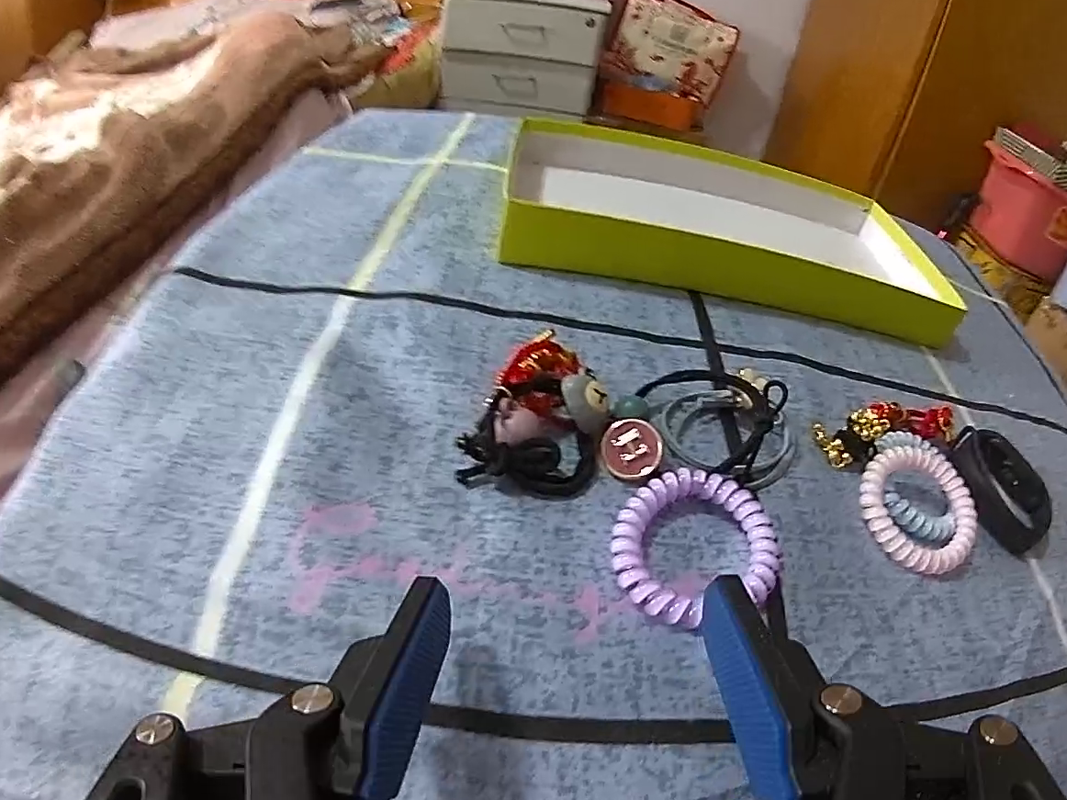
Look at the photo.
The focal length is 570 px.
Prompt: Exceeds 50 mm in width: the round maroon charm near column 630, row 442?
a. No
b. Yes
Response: a

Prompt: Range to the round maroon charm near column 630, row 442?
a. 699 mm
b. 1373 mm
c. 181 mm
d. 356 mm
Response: c

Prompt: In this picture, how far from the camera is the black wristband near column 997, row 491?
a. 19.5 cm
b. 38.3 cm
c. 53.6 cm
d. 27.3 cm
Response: a

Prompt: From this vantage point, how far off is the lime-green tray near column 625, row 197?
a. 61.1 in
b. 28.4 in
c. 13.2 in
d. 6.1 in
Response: c

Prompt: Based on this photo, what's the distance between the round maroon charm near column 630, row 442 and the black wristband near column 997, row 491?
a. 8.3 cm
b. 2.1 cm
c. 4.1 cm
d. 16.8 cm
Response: d

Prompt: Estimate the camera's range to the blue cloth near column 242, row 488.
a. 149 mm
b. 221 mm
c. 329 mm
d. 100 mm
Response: a

